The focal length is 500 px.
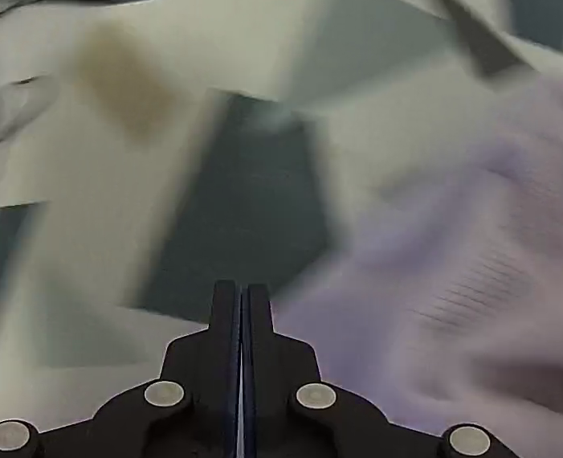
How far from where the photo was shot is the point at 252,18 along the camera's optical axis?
297mm

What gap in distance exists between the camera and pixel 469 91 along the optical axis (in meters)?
0.29

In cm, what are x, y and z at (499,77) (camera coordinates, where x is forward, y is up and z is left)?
(30.1, 9.7, -15.0)

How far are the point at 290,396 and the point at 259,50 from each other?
25.1 centimetres

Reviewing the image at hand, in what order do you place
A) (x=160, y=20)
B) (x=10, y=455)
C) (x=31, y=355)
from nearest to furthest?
1. (x=10, y=455)
2. (x=31, y=355)
3. (x=160, y=20)

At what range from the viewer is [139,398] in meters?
0.07

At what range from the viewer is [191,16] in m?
0.29

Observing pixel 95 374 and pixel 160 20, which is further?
pixel 160 20

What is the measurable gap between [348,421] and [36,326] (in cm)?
18.8

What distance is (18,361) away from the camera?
203 mm

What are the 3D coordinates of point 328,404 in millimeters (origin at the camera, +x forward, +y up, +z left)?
(77, -29, -8)

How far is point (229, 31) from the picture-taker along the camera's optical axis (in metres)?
0.29

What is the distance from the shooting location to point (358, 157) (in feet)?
0.88

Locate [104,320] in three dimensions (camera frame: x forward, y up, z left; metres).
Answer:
(0.218, -0.044, 0.082)

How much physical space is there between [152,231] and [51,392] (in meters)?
0.09

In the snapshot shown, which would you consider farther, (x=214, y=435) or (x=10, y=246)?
(x=10, y=246)

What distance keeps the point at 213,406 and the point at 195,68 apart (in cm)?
23.7

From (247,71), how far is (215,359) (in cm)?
22.5

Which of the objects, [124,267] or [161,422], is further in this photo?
[124,267]

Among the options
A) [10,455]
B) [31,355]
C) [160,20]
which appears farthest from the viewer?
[160,20]

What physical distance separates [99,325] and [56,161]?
0.300 ft

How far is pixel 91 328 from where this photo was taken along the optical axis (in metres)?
0.22

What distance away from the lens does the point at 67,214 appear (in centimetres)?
23.3
